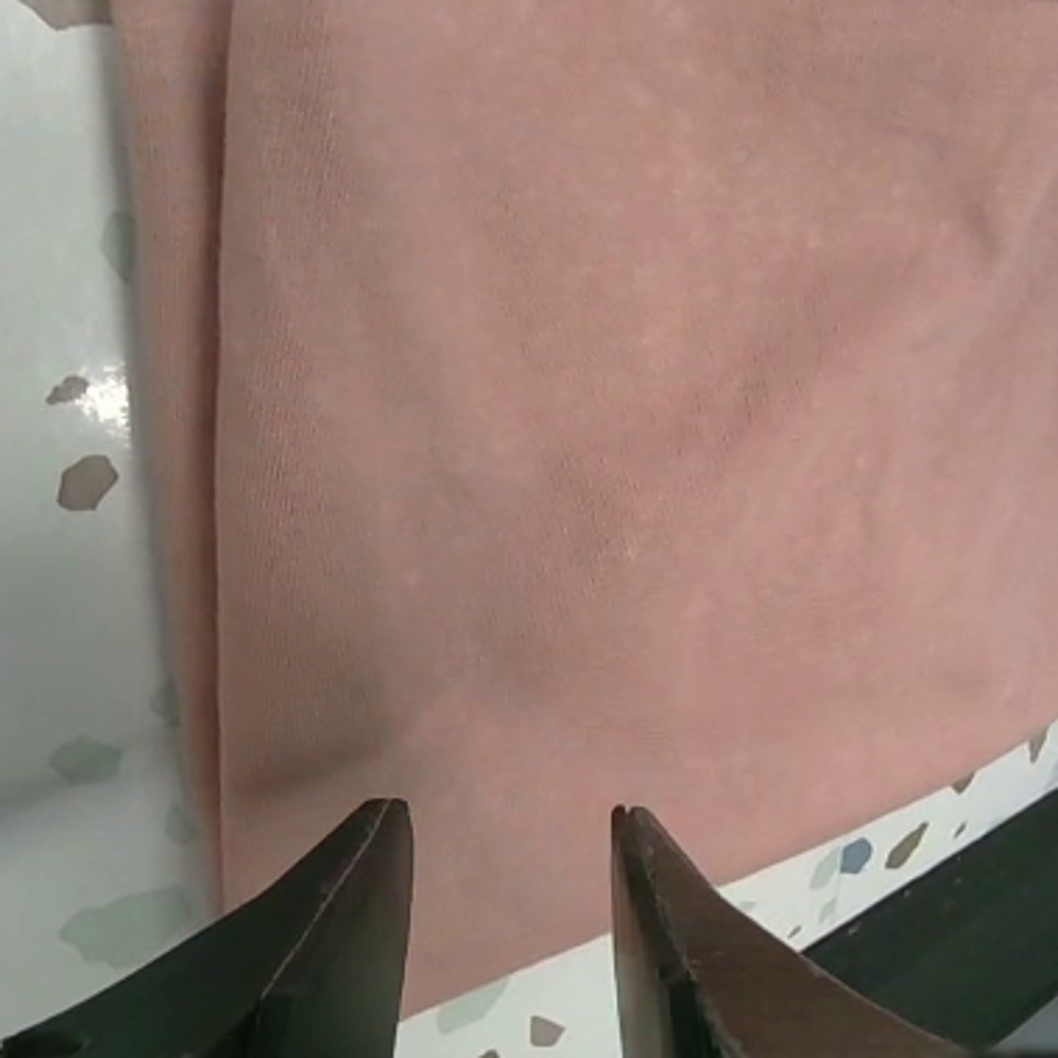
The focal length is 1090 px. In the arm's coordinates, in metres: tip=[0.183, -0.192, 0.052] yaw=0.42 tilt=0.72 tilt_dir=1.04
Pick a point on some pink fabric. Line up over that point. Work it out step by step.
Pink fabric: pixel (640, 341)
Where the gripper would land: (389, 720)
Offset right in the image: about 0.047 m
Offset up in the image: about 0.054 m
Image right, in the arm's axes = (cos(yaw), sin(yaw)) = (cos(0.42), sin(0.42)) = (0.913, 0.408)
Image up, in the arm's axes = (-sin(yaw), cos(yaw)) = (-0.408, 0.913)
Move = offset right * image right + offset up * image up = 0.047 * (0.913, 0.408) + 0.054 * (-0.408, 0.913) = (0.021, 0.068) m
Target = tip + move = (0.183, -0.192) + (0.021, 0.068) = (0.204, -0.124) m
Distance to move = sqrt(0.021^2 + 0.068^2) = 0.071 m
Lined up before moving (within 0.02 m)? 0.071 >= 0.02, so no
